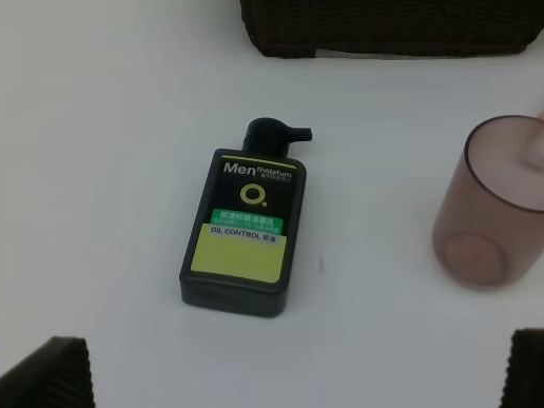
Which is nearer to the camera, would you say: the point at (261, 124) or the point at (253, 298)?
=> the point at (253, 298)
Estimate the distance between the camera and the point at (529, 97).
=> 51 centimeters
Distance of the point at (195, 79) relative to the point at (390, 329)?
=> 25 centimeters
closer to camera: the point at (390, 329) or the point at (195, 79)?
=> the point at (390, 329)
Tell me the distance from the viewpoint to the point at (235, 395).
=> 36 centimeters
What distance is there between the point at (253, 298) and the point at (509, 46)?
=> 32 centimeters
